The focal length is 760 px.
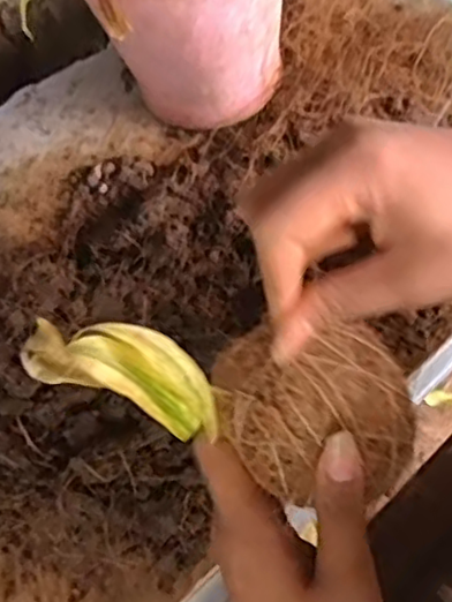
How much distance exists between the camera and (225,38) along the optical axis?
0.518 meters

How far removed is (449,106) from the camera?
57.1cm

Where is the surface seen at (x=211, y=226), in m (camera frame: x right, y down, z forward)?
(-0.009, -0.050, 0.519)

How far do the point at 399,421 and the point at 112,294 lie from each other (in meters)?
0.212

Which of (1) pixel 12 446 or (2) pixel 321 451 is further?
(1) pixel 12 446

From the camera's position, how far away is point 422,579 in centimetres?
58.0

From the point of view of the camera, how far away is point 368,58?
0.573 meters

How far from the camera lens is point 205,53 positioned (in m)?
0.524

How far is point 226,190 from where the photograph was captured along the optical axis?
0.552 m

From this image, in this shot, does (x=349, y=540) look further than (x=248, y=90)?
No

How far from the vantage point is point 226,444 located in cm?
32.6

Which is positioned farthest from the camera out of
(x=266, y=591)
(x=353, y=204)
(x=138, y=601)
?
(x=138, y=601)

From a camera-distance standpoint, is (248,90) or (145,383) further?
(248,90)

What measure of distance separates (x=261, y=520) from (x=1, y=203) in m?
0.353

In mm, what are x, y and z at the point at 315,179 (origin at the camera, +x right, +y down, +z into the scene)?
(33, -44, 280)

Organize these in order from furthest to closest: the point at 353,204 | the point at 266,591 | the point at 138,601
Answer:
the point at 138,601 > the point at 266,591 > the point at 353,204

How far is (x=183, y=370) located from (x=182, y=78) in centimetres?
30.3

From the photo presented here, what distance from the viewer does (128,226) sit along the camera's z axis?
1.700 feet

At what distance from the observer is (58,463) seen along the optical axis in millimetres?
444

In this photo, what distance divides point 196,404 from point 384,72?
0.365 m

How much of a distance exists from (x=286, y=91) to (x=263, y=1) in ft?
0.284

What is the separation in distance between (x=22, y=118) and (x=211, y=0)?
0.681 ft

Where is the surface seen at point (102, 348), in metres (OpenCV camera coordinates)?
(-0.045, 0.018, 0.284)
